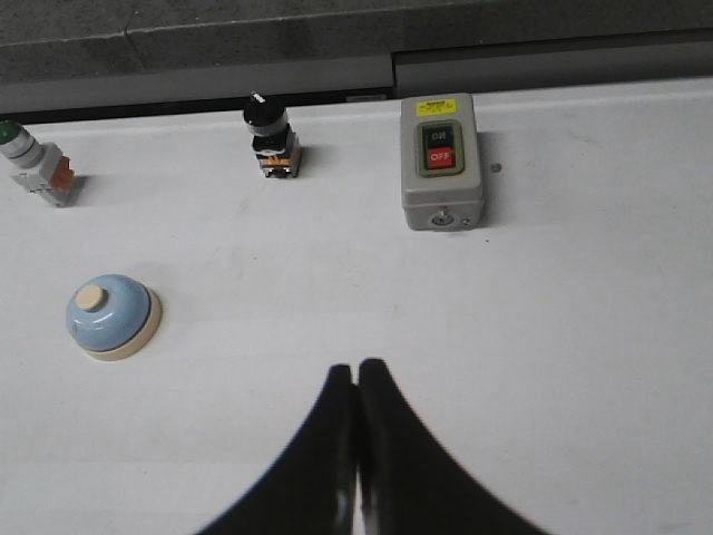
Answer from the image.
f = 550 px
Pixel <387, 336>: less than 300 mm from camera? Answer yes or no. No.
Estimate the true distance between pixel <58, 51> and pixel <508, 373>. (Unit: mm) Approximately 456 mm.
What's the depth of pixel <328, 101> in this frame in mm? Approximately 535 mm.
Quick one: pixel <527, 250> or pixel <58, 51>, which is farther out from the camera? Pixel <58, 51>.
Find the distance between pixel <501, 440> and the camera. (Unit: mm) Approximately 335 mm.
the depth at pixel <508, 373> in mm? Approximately 358 mm.
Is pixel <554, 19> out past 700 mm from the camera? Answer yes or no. No.
